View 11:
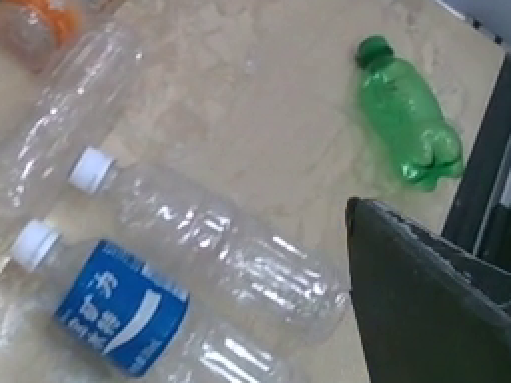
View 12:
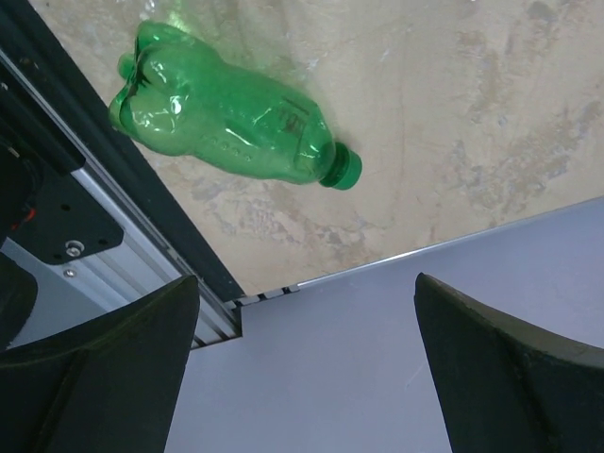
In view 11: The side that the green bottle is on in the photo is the right.
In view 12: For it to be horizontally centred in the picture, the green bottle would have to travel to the right.
